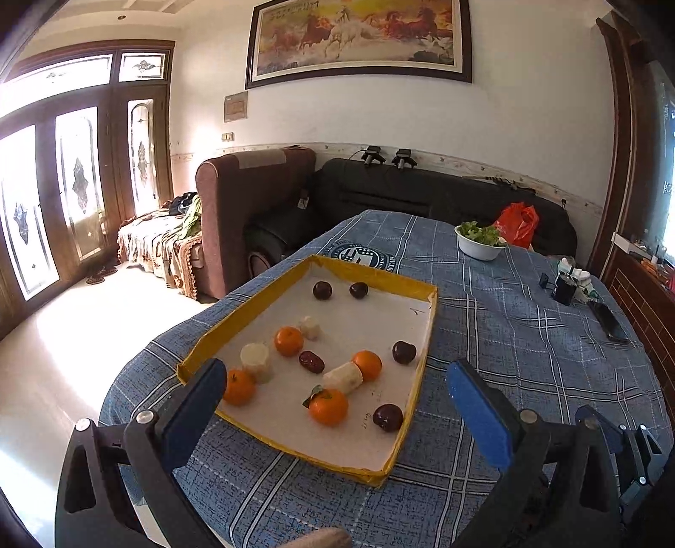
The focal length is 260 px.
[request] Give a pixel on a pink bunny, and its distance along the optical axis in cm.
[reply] not in this picture
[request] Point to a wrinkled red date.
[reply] (311, 361)
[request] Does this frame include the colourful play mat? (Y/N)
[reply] N
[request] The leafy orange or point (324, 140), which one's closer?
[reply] the leafy orange
